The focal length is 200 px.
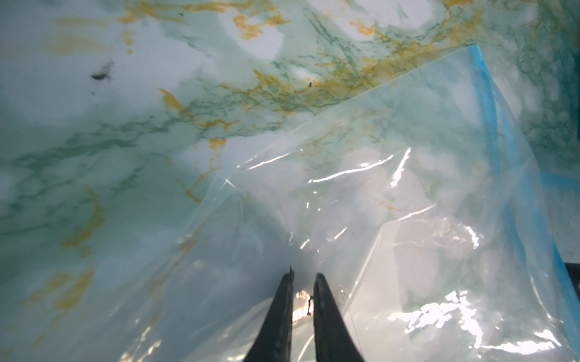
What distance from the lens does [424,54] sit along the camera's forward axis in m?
0.13

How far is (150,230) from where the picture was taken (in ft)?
0.26

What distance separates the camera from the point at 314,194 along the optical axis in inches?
4.13

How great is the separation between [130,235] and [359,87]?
0.12 metres

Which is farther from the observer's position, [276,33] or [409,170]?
[409,170]

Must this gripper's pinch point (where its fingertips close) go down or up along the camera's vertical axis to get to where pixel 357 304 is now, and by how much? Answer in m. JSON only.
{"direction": "down", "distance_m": 0.018}

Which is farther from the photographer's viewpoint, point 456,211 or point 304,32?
point 456,211

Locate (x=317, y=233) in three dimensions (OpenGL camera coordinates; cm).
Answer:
(0.9, -3.1, -10.5)

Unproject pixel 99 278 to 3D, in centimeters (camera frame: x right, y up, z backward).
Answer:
(-7.4, -3.7, -7.5)

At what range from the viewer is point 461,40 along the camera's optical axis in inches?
5.65

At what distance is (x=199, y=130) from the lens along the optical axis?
86 millimetres

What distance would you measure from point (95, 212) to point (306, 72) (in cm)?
10.3

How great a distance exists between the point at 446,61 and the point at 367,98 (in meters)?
0.07

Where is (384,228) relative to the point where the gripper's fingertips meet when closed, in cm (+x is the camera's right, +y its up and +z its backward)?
(5.0, 1.8, -2.4)

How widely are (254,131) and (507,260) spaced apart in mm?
219

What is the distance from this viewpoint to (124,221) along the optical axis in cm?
7.7

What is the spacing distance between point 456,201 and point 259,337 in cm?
15.1

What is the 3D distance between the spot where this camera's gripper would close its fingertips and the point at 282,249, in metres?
0.02

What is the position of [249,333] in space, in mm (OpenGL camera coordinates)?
(-23, -70, -92)

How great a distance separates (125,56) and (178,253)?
0.07 meters

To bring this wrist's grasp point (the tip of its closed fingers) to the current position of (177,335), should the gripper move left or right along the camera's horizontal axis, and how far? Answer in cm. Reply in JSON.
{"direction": "left", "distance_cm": 5.1}

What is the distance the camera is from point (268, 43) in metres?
0.10

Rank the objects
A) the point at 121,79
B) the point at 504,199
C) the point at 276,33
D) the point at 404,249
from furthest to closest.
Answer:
1. the point at 504,199
2. the point at 404,249
3. the point at 276,33
4. the point at 121,79

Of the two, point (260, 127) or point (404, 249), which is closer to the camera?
point (260, 127)

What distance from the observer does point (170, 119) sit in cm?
8.2

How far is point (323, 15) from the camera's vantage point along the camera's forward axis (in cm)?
10.5

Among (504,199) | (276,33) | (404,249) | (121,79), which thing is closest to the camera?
(121,79)
